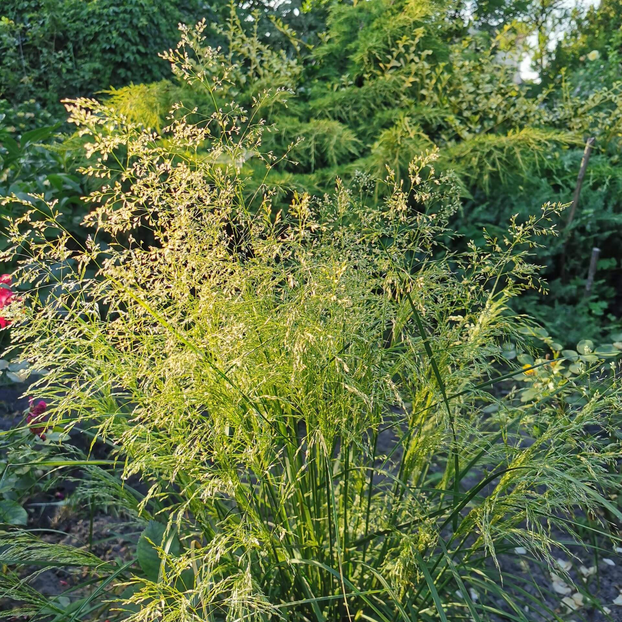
Is the breadth of the broad green leaf @ (150, 550) smaller than 0.52 ft? True or false? true
Whats the length of the red flower @ (37, 419) about 0.3 ft
Seen from the camera, which is farther off, the red flower @ (37, 419) or the wooden stake @ (574, 204)? the wooden stake
